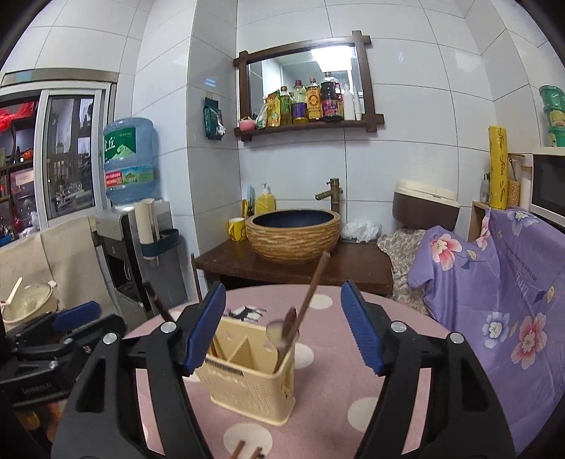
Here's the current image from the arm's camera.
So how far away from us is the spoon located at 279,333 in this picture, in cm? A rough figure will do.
around 21 centimetres
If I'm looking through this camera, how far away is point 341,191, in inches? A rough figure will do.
around 38 inches
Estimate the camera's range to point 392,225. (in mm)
around 975 millimetres
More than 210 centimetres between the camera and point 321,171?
no
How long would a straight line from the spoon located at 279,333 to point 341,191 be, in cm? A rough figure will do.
around 85 centimetres
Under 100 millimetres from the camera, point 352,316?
yes
